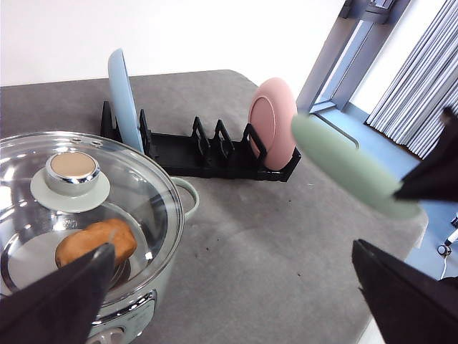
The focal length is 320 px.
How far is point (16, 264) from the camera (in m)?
0.384
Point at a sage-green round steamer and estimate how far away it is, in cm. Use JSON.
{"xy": [144, 197], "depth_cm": 43.8}
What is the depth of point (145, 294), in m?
0.323
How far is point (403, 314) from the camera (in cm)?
8.5
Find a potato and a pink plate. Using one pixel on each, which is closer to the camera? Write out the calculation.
Potato: at (113, 231), depth ≈ 38.9 cm
Pink plate: at (273, 109), depth ≈ 65.2 cm
Compare the depths: 38.9 < 65.2
Answer: potato
